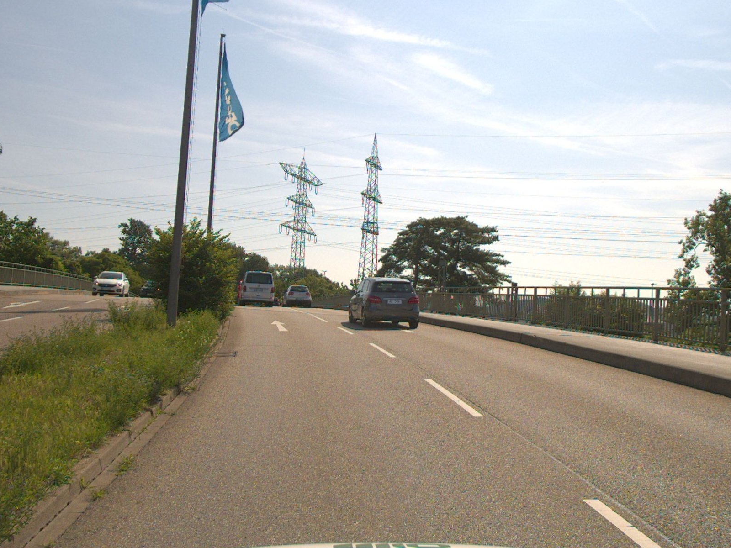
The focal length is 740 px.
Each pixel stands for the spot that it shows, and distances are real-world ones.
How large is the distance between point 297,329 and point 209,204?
40.1ft

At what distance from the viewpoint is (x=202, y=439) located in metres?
6.95

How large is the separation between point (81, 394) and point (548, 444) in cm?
475

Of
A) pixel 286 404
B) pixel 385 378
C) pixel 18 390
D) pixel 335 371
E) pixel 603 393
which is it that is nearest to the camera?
pixel 18 390

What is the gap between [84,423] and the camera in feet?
21.9

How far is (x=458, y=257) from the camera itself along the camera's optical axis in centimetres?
6533

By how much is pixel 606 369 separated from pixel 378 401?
16.8ft

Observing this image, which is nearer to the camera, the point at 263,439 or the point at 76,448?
the point at 76,448

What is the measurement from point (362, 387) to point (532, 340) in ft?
25.0

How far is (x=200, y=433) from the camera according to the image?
724 cm

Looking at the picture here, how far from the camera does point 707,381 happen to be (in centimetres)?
1013

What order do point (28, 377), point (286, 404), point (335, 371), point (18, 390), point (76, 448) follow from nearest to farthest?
1. point (76, 448)
2. point (18, 390)
3. point (28, 377)
4. point (286, 404)
5. point (335, 371)

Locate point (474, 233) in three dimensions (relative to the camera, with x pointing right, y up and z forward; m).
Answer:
(9.85, 3.49, 66.91)

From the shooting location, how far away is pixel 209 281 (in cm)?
2095

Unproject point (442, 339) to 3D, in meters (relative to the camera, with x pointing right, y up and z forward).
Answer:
(1.92, -1.57, 18.54)

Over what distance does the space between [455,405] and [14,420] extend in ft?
16.0

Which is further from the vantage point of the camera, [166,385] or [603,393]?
[603,393]

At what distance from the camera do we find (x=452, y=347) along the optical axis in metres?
16.3

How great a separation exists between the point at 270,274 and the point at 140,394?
34.9 metres

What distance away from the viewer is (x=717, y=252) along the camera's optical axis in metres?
68.4

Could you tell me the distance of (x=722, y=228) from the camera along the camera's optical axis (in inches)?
2733

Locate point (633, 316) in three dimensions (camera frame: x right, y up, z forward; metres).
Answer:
(6.65, -1.00, 18.48)

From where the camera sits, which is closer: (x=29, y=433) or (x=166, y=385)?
(x=29, y=433)
